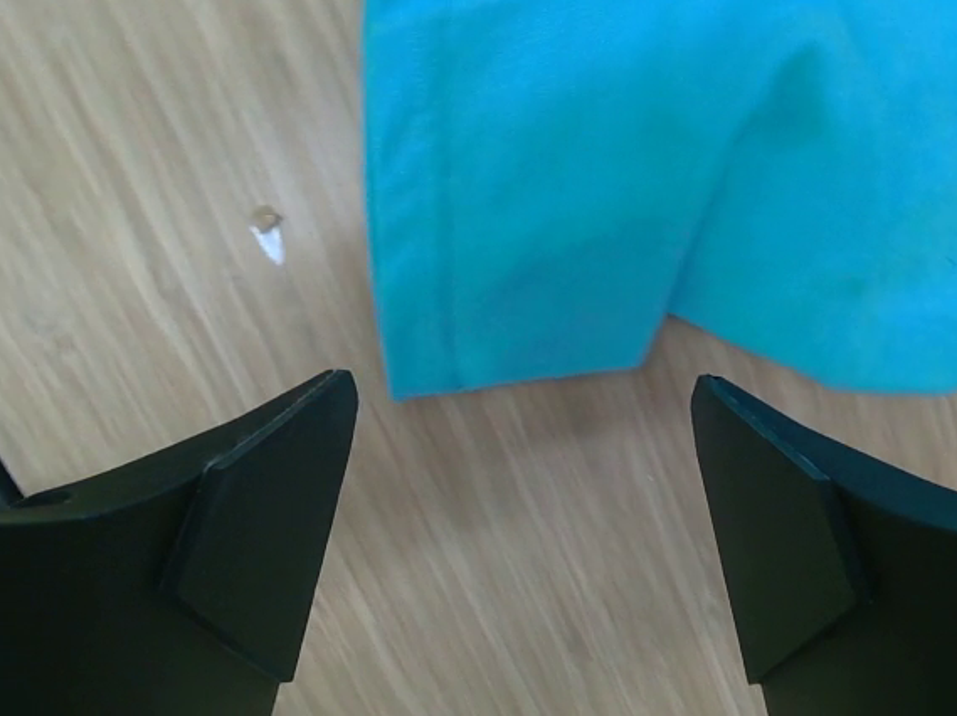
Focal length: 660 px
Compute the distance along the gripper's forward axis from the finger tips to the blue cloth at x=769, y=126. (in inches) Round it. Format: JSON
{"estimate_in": 3}
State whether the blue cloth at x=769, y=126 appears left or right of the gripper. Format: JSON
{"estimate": "right"}
